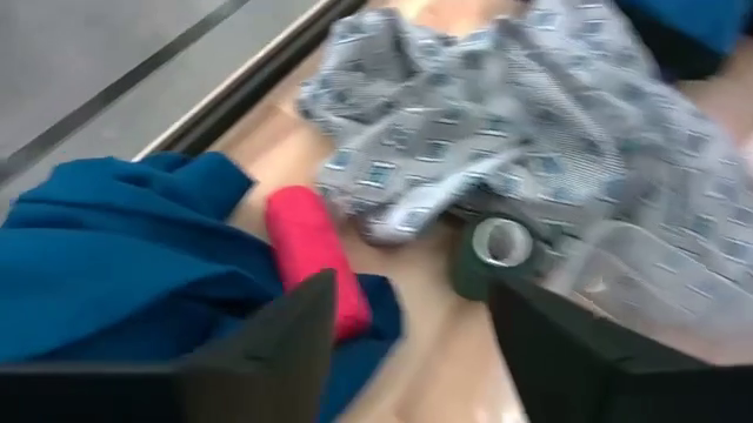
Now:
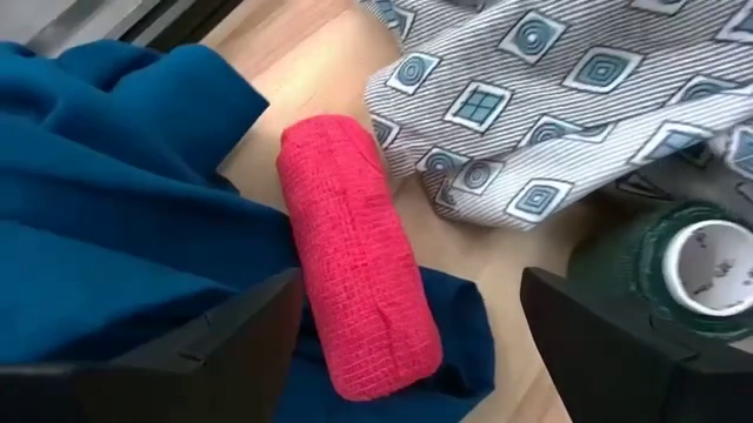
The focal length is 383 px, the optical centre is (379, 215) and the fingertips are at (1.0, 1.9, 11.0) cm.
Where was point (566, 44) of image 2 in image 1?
[415, 139]
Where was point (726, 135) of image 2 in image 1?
[493, 176]
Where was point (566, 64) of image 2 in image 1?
[416, 148]
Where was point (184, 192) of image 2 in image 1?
[214, 222]
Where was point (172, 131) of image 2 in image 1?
[200, 197]
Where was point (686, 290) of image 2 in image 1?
[495, 257]
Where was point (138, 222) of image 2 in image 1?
[189, 238]
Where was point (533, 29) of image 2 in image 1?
[398, 133]
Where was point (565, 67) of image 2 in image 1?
[416, 150]
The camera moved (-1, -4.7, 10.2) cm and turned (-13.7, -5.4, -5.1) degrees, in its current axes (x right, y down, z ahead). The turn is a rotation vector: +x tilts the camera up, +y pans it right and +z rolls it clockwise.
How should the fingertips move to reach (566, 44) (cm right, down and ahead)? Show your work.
Same point in image 1: (415, 139)
Lens distortion: small
Without the rotation = (415, 139) rotated by (13.7, 5.4, 5.1) degrees = (468, 41)
Shift in x = 468 - 566 = -98 px
Pixels from centre = 468 - 379 = 89 px
Depth = (focal length · move right - pixels from centre · move ahead) / shift = (383 · (-1) - 89 · 10.2) / (-98) = (-383 - 907.8) / (-98) = -1290.8 / (-98) = 13.2 cm
Right of the camera = (x - centre x) · depth / focal length = (566 - 379) · 13.2 / 383 = 6.4 cm
Down from the camera = (y - centre y) · depth / focal length = (44 - 215) · 13.2 / 383 = -5.9 cm
Offset = (right, down, depth) - fingertips = (6.4, -5.9, 13.2) - (1.0, 1.9, 11.0) = (5.4, -7.8, 2.2) cm
If I closed now, would that point be between the fingertips? no
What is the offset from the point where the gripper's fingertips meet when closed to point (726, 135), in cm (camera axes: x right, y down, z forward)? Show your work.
Same point in image 1: (493, 176)
Lens distortion: small
Without the rotation = (493, 176) rotated by (13.7, 5.4, 5.1) degrees = (549, 89)
Shift in x = 549 - 726 = -177 px
Pixels from centre = 549 - 379 = 170 px
Depth = (focal length · move right - pixels from centre · move ahead) / shift = (383 · (-1) - 170 · 10.2) / (-177) = (-383 - 1734) / (-177) = -2117 / (-177) = 12.0 cm
Right of the camera = (x - centre x) · depth / focal length = (726 - 379) · 12.0 / 383 = 10.9 cm
Down from the camera = (y - centre y) · depth / focal length = (135 - 215) · 12.0 / 383 = -2.5 cm
Offset = (right, down, depth) - fingertips = (10.9, -2.5, 12.0) - (1.0, 1.9, 11.0) = (9.9, -4.4, 1.0) cm
If I closed now, would that point be between the fingertips? no
